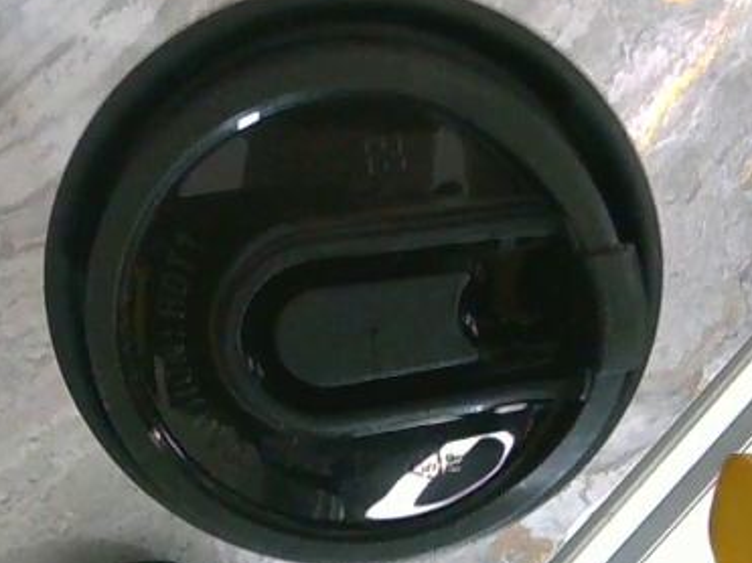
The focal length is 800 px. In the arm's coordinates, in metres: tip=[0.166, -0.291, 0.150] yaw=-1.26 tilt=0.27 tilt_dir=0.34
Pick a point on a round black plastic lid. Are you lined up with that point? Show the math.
Round black plastic lid: at (353, 270)
Where the gripper would land: (338, 447)
Error right in the picture ≈ 0.002 m
Error up in the picture ≈ 0.026 m
Picture right, in the arm's axes = (cos(yaw), sin(yaw)) = (cos(-1.26), sin(-1.26)) = (0.306, -0.952)
Picture up, in the arm's axes = (-sin(yaw), cos(yaw)) = (0.952, 0.306)
Move = error right · picture right + error up · picture up = 0.002 · (0.306, -0.952) + 0.026 · (0.952, 0.306) = (0.025, 0.006) m
Goal = tip + move = (0.166, -0.291) + (0.025, 0.006) = (0.191, -0.285) m
Distance to move = √(0.025² + 0.006²) = 0.026 m
Lined up (within 0.02 m)? 0.026 ≥ 0.02, so no
